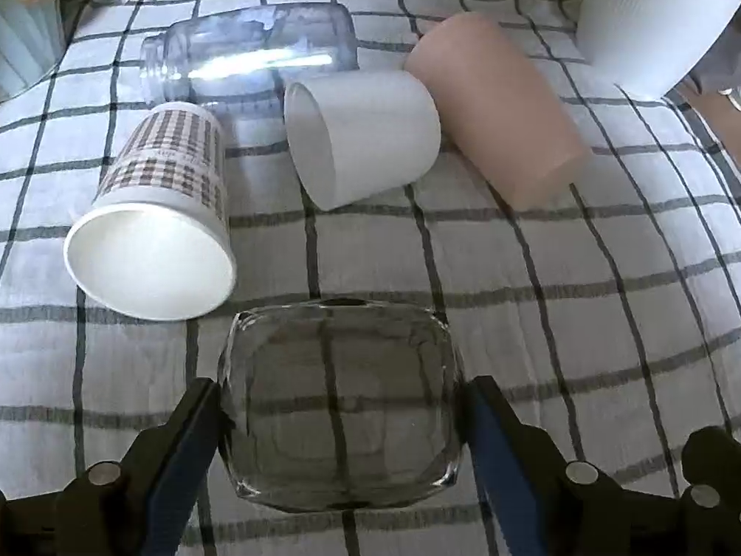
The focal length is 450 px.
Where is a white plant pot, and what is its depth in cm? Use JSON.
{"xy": [643, 29], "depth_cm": 27.2}
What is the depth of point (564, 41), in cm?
35.7
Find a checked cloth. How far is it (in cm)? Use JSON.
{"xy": [635, 312], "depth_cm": 22.3}
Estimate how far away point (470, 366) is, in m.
0.204
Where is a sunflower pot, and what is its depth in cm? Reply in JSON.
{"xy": [0, 38], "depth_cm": 23.2}
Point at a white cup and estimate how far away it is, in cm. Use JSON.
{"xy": [365, 132], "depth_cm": 19.7}
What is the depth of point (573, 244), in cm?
24.3
